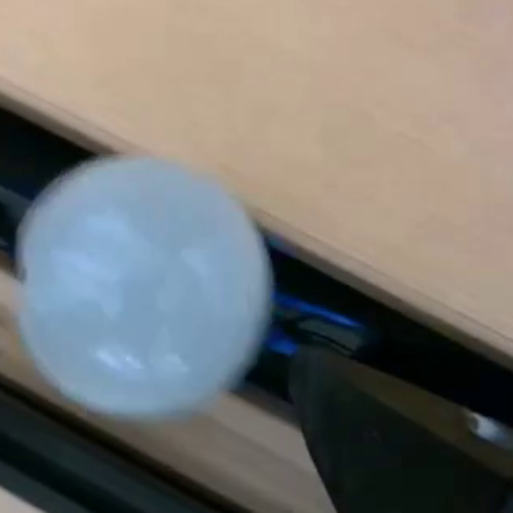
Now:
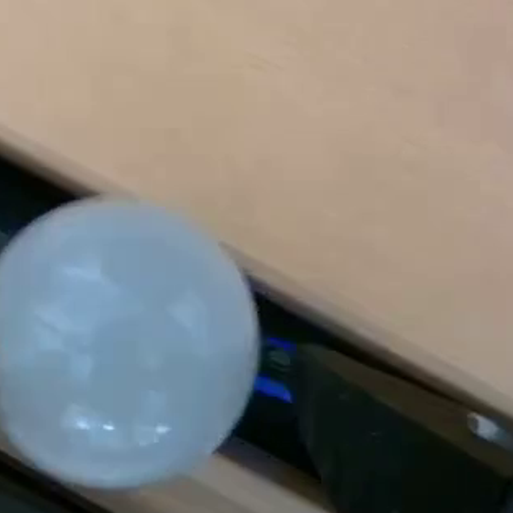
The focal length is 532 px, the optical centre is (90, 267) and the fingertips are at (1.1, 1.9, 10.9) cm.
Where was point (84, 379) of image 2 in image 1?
[104, 321]
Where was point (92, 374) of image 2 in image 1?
[111, 316]
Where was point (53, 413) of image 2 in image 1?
[77, 352]
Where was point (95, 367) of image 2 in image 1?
[114, 311]
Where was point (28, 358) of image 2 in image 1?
[58, 300]
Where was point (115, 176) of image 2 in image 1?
[134, 138]
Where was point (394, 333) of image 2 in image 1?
[403, 283]
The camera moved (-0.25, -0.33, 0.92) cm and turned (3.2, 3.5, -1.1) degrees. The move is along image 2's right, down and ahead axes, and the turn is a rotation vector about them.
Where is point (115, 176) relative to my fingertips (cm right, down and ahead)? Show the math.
Match in image 1: (134, 138)
Lens distortion: small
Corrected for the turn = (134, 138) rotated by (-3.2, -3.5, 1.1) degrees = (103, 170)
Disparity in x = 103 - 115 = -12 px
Pixels from centre = 103 - 90 = 13 px
Depth = (focal length * move right - pixels from centre * move ahead) / disparity = (532 * (-0.25) - 13 * 0.92) / (-12) = (-133 - 11.96) / (-12) = -144.96 / (-12) = 12.1 cm
Right of the camera = (x - centre x) * depth / focal length = (115 - 90) * 12.1 / 532 = 0.6 cm
Down from the camera = (y - centre y) * depth / focal length = (176 - 267) * 12.1 / 532 = -2.1 cm
From the fingertips = (right, down, depth) - fingertips = (0.6, -2.1, 12.1) - (1.1, 1.9, 10.9) = (-0.5, -4.0, 1.2) cm
Would closing now pinch that exact spot? no
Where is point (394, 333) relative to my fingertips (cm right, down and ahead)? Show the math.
Match in image 1: (403, 283)
Lens distortion: small
Corrected for the turn = (403, 283) rotated by (-3.2, -3.5, 1.1) degrees = (361, 317)
Disparity in x = 361 - 394 = -33 px
Pixels from centre = 361 - 90 = 271 px
Depth = (focal length * move right - pixels from centre * move ahead) / disparity = (532 * (-0.25) - 271 * 0.92) / (-33) = (-133 - 249.32) / (-33) = -382.32 / (-33) = 11.6 cm
Right of the camera = (x - centre x) * depth / focal length = (394 - 90) * 11.6 / 532 = 6.6 cm
Down from the camera = (y - centre y) * depth / focal length = (333 - 267) * 11.6 / 532 = 1.4 cm
From the fingertips = (right, down, depth) - fingertips = (6.6, 1.4, 11.6) - (1.1, 1.9, 10.9) = (5.5, -0.5, 0.7) cm
Would closing now pinch that exact spot? no
